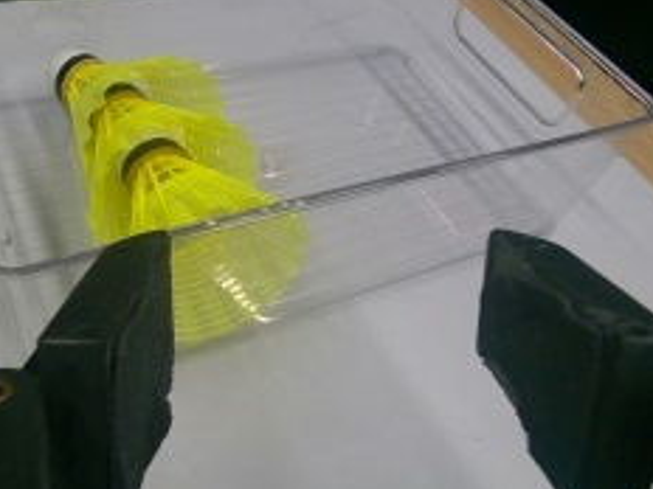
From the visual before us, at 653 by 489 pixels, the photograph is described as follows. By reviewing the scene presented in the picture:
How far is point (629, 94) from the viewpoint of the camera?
0.874 ft

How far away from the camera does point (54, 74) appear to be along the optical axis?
0.827 ft

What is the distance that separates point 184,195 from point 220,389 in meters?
0.071

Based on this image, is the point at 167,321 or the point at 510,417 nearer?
the point at 167,321

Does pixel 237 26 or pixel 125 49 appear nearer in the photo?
pixel 125 49

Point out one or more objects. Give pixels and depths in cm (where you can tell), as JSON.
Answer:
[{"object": "clear tray", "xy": [581, 111]}, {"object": "nested yellow shuttlecocks", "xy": [164, 175], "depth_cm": 19.9}]

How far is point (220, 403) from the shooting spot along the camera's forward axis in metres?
0.212

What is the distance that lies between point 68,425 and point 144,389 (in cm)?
1.2

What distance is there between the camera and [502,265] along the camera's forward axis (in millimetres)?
92

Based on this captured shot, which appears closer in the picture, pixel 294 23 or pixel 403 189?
pixel 403 189

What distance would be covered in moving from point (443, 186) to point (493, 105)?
183mm

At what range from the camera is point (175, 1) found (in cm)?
29.2

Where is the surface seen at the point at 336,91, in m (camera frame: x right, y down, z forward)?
(0.005, -0.085, 0.339)

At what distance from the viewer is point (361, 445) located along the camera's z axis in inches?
8.54

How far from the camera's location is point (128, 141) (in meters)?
0.204

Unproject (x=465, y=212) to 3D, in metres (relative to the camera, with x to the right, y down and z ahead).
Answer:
(0.052, -0.012, 0.236)

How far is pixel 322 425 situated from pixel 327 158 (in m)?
0.136

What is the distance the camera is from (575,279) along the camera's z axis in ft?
0.269
